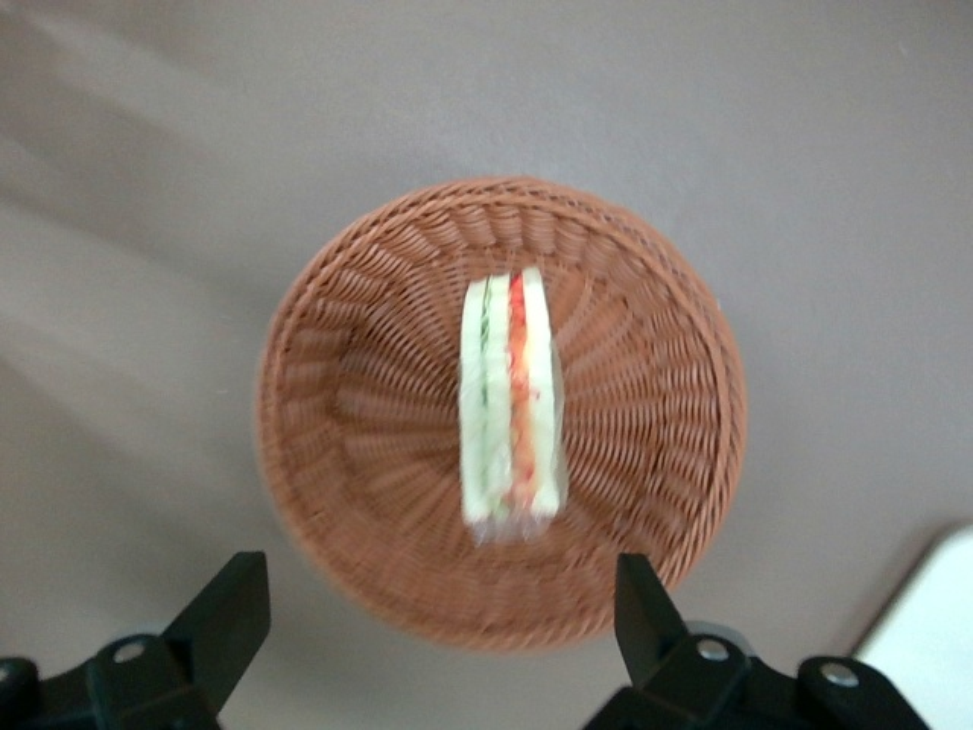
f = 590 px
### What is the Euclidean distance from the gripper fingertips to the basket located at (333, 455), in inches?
9.9in.

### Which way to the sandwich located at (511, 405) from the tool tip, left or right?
Right.

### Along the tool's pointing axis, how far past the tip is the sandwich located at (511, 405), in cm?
14.2cm.

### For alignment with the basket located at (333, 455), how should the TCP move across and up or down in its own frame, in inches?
3.6in left; 1.6in down.

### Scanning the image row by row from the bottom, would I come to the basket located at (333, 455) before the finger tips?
No.

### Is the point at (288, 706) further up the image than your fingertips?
No.

